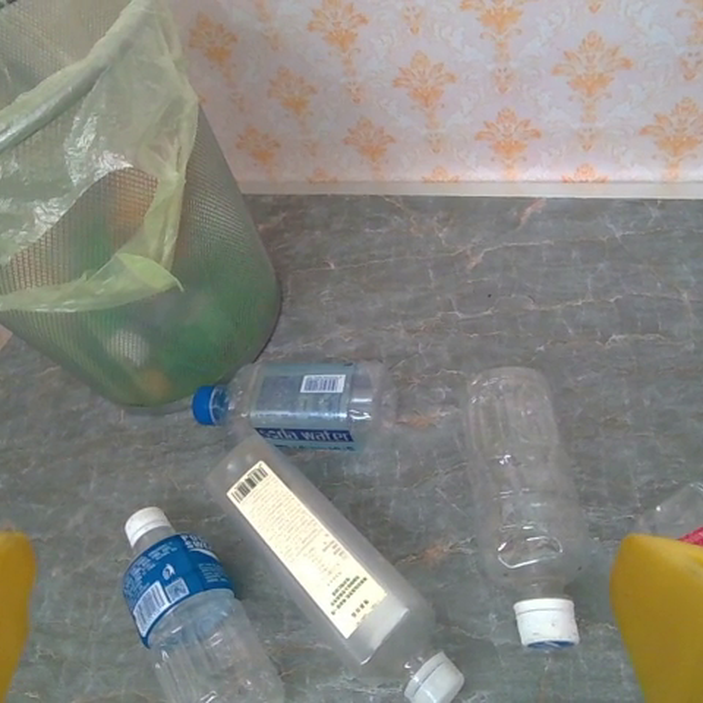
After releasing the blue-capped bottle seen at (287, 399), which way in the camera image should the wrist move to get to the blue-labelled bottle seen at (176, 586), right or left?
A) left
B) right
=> A)
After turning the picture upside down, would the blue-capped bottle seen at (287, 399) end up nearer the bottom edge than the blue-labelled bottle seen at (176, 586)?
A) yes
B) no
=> A)
